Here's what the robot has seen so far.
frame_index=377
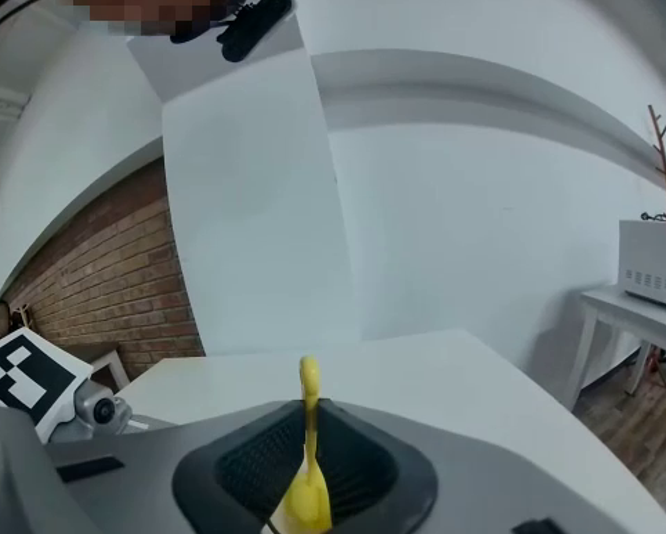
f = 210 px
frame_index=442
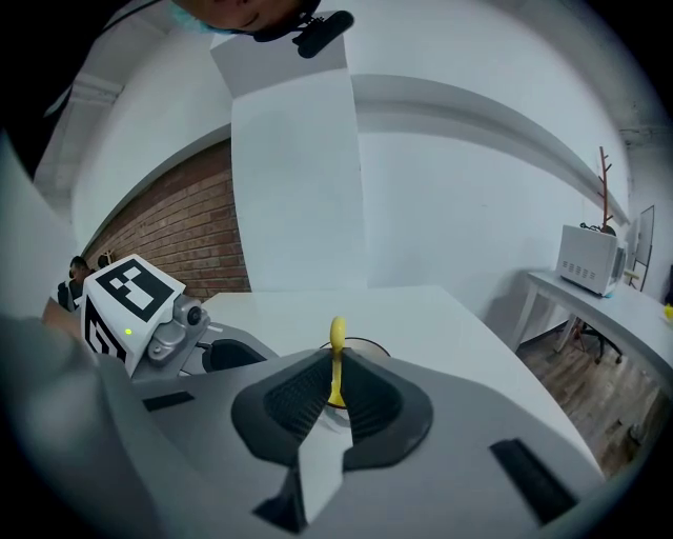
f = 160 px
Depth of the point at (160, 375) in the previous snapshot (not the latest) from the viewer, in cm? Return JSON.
{"answer_cm": 35.8}

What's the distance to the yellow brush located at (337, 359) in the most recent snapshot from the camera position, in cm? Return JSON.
{"answer_cm": 10.1}

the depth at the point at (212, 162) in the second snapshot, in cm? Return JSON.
{"answer_cm": 55.9}

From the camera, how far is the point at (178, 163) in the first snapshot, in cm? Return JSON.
{"answer_cm": 41.8}

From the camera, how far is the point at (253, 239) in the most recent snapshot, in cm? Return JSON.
{"answer_cm": 47.9}

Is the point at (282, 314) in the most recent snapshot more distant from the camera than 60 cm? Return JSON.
{"answer": false}

